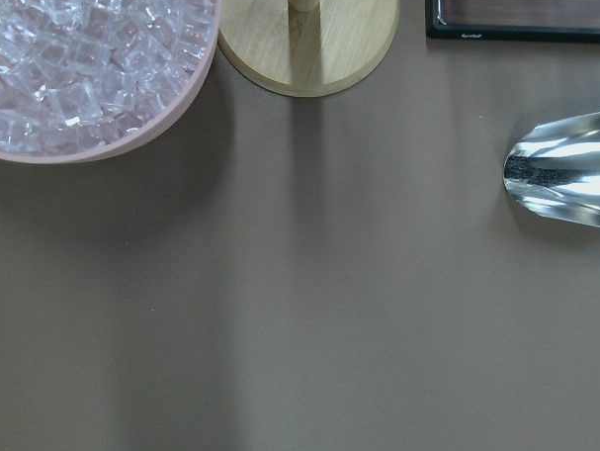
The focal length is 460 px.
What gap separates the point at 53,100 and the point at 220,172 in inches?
4.82

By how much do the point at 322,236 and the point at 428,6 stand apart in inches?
8.00

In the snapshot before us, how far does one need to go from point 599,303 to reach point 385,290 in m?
0.173

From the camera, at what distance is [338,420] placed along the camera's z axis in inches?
13.91

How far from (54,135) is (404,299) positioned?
272 mm

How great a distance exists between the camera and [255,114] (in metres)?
0.361

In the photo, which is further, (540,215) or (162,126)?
(540,215)

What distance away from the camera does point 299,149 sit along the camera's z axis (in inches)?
14.21

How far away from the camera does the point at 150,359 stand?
34.9cm

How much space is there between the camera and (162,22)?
0.299m

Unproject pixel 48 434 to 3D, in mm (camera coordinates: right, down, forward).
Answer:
(-189, 157, 343)

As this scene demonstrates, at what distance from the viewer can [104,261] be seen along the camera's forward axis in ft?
1.148

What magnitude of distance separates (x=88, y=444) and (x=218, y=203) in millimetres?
206

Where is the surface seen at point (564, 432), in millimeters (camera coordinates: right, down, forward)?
(209, 164, 361)

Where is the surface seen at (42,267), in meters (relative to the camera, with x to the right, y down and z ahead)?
(-0.196, 0.032, 0.347)

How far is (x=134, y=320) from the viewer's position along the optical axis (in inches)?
13.75

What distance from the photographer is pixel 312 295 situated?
1.170 feet

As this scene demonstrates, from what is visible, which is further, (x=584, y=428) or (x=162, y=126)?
(x=584, y=428)

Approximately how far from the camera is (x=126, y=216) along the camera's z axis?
0.352m

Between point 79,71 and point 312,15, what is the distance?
176mm
